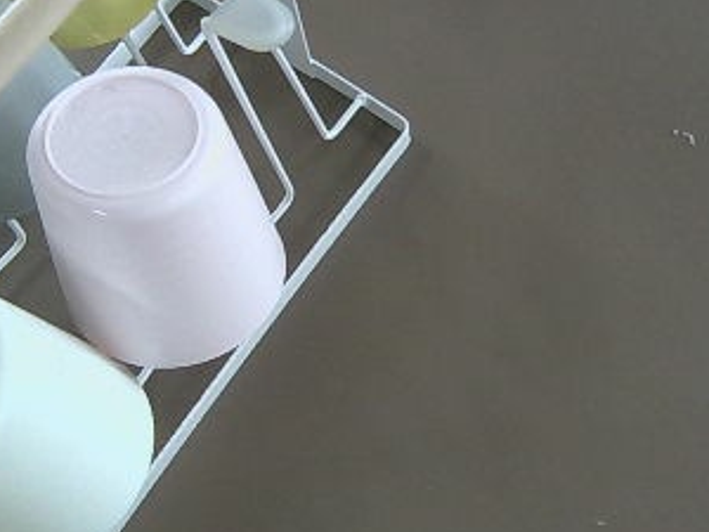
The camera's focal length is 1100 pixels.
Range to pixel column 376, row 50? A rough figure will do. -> Approx. 0.51 m
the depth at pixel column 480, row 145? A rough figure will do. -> Approx. 0.49 m
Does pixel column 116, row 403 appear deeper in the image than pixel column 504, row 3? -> No
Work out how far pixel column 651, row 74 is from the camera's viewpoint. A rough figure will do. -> Approx. 0.50 m
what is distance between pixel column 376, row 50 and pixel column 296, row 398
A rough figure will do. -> Approx. 0.17 m
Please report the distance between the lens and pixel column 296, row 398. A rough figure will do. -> Approx. 0.47 m
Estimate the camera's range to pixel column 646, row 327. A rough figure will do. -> Approx. 0.46 m
